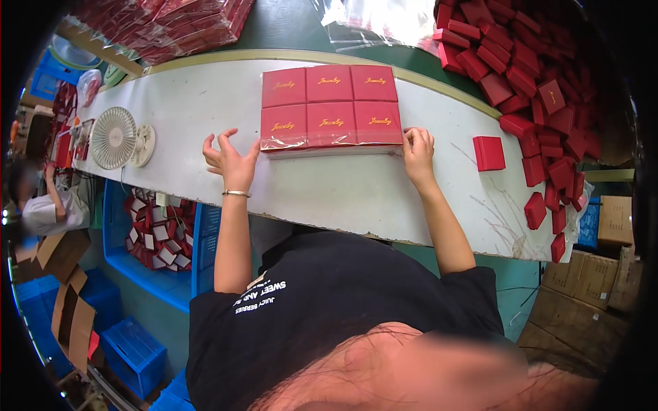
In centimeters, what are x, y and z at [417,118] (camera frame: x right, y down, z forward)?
(21.8, -21.9, 44.4)

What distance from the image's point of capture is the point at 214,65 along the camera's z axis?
0.432m

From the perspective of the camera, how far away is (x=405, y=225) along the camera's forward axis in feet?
1.507

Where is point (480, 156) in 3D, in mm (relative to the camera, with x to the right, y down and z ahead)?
(397, -135, 428)

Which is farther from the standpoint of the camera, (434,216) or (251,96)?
(251,96)

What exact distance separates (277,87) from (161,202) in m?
0.470

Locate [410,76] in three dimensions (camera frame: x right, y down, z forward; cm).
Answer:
(21.8, -34.7, 44.3)

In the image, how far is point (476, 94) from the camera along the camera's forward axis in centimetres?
43.6

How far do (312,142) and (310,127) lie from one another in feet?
0.096

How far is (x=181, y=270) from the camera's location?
3.297 ft

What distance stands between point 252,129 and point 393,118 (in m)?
0.313

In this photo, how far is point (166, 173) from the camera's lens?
459 millimetres

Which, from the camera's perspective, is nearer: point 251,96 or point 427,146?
point 427,146

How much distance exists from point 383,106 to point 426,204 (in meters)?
0.213

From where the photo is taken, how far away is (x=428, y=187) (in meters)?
0.373

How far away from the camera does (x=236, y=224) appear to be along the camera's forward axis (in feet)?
1.178

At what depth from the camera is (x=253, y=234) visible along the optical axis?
0.639 m

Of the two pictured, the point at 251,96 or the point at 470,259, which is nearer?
the point at 470,259

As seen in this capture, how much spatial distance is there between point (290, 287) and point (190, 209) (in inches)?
38.06

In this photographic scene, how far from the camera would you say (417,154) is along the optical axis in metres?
0.372

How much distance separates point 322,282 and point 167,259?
3.525ft
